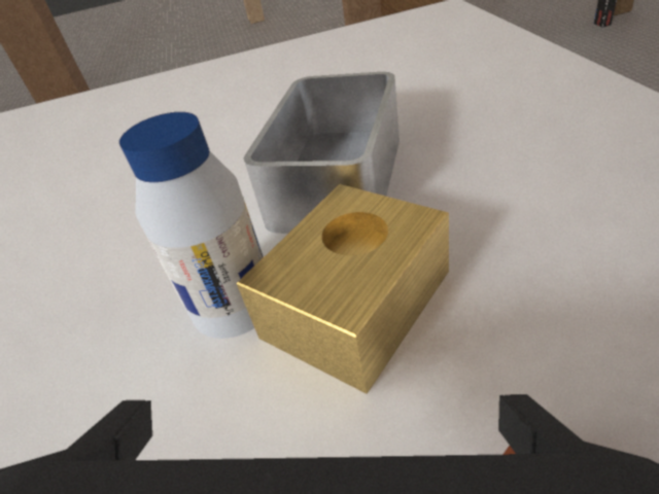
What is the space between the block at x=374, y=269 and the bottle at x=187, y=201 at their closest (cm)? 0.5
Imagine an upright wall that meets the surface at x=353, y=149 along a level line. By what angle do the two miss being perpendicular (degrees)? 0
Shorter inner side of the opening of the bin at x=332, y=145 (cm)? 6.2
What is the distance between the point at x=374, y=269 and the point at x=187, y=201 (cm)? 7.6
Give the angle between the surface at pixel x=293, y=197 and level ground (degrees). 90
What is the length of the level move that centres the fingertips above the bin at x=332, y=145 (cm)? 19.7
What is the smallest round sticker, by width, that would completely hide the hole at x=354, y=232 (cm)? 2.9
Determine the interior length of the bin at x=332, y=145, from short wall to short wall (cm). 10.5
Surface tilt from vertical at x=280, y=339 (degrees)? 0
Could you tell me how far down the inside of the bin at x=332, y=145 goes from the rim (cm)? 4.2
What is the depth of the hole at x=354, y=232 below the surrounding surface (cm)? 1.0
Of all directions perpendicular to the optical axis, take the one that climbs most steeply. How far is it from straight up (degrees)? 41
